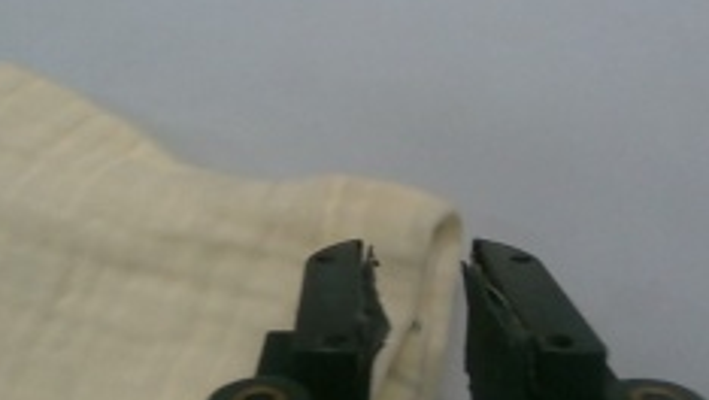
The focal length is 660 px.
The range from the camera to the cloth at (x=22, y=380) is 5 inches.
In terms of distance to the camera, between the spot at (x=516, y=201) and the spot at (x=346, y=104) the larger belongs to the spot at (x=346, y=104).
The distance from the camera to the spot at (x=346, y=356) is 3 inches.
